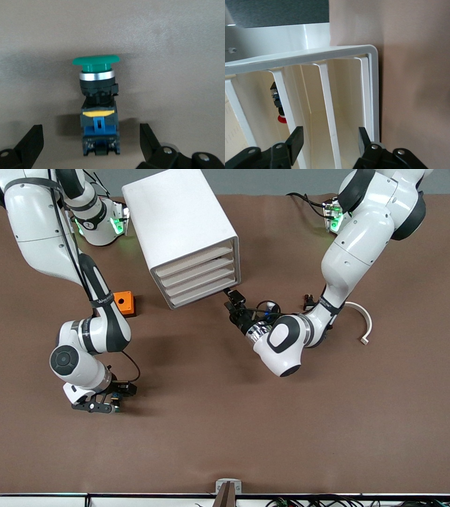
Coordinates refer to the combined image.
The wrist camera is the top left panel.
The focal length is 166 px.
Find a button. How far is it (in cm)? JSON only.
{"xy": [98, 106], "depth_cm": 12.7}
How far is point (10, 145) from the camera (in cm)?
16.6
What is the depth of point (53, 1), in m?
0.152
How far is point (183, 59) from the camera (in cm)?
15.4
